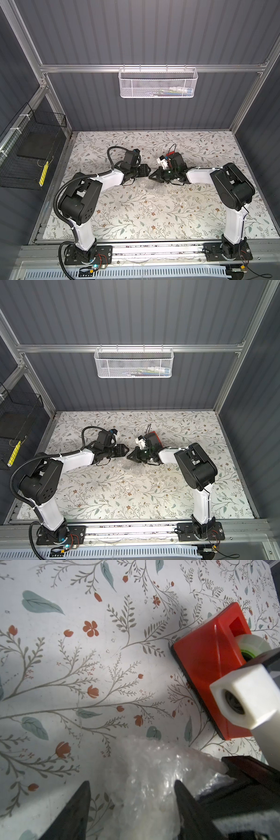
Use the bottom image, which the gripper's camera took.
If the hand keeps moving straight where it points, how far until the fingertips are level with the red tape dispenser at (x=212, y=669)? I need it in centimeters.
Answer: 11.5 centimeters along the approach axis.
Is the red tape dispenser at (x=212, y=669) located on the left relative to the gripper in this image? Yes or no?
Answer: No.
